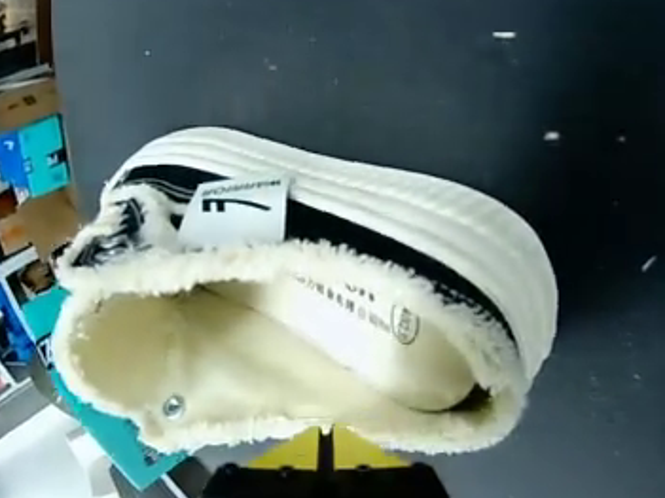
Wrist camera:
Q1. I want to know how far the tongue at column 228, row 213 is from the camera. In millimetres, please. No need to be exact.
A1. 124 millimeters

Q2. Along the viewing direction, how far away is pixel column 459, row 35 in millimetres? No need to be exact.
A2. 101 millimeters

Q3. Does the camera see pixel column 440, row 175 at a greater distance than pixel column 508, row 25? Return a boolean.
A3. True

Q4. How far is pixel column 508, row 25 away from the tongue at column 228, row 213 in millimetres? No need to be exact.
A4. 103 millimeters

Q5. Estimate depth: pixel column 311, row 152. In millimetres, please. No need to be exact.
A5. 160 millimeters

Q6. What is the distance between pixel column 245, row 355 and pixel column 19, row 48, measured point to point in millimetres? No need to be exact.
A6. 2886 millimeters

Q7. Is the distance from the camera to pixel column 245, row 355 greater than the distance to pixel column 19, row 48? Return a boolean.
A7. False

